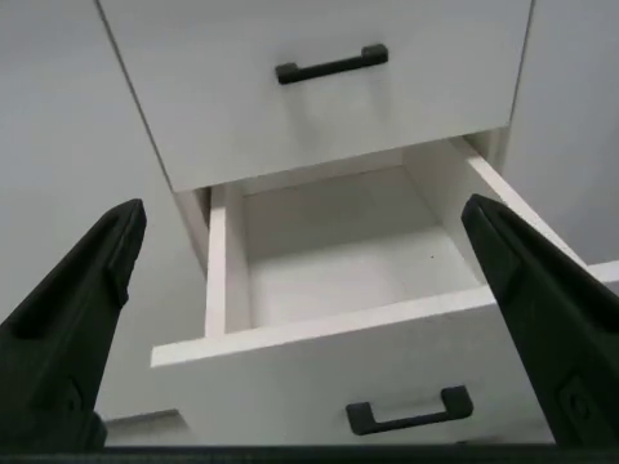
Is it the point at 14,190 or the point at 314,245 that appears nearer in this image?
the point at 14,190

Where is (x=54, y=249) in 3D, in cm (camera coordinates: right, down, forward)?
(-29.5, 2.0, 46.6)

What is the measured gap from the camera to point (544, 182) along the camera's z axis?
20.26 inches

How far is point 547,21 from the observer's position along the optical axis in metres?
0.402

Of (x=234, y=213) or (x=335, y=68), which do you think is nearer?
(x=335, y=68)

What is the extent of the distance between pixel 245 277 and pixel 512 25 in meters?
0.389

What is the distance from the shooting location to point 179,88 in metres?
0.384

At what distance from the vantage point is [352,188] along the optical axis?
0.679 m

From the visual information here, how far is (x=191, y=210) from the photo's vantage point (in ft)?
1.517

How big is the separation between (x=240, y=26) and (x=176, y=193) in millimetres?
182

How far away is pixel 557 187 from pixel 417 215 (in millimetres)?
174

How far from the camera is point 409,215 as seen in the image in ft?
2.053

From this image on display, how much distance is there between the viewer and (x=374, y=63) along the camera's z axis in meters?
0.385

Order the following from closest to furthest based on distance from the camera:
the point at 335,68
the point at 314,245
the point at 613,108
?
the point at 335,68 < the point at 613,108 < the point at 314,245

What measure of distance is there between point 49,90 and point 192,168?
14.5 cm

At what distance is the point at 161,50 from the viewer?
1.188 ft

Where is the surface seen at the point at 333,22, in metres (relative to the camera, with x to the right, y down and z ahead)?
(0.020, -0.182, 0.373)
